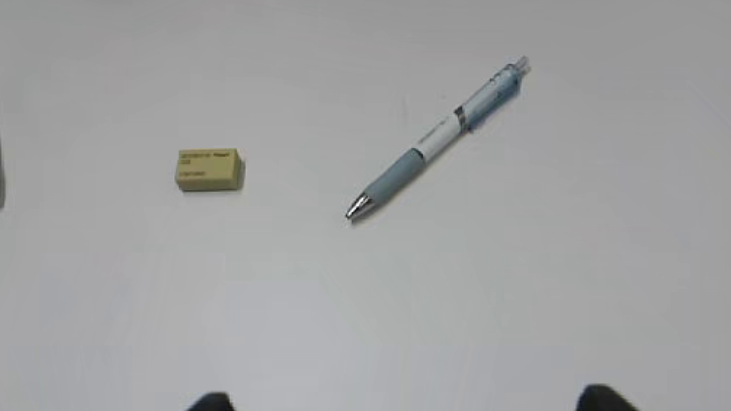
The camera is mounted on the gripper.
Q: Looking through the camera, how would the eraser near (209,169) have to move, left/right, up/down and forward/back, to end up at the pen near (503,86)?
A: right: 6.3 inches; up: 2.0 inches; forward: 0.7 inches
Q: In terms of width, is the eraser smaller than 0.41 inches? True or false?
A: false
